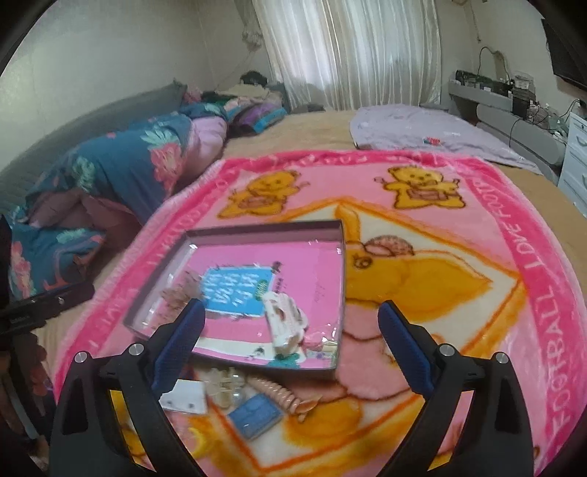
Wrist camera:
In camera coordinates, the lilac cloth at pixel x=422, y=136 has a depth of 658 millimeters.
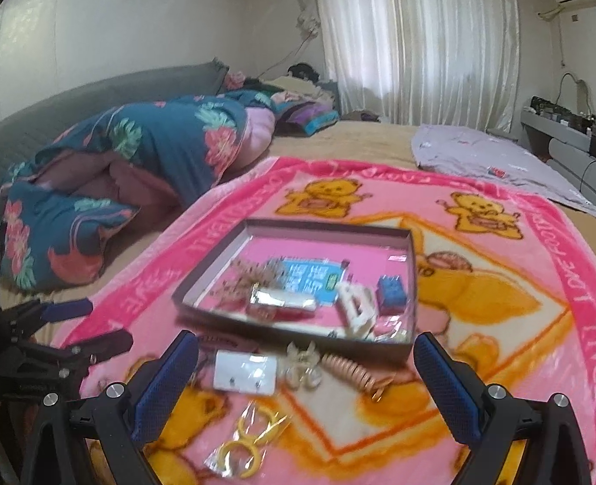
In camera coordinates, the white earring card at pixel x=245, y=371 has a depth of 244 millimeters.
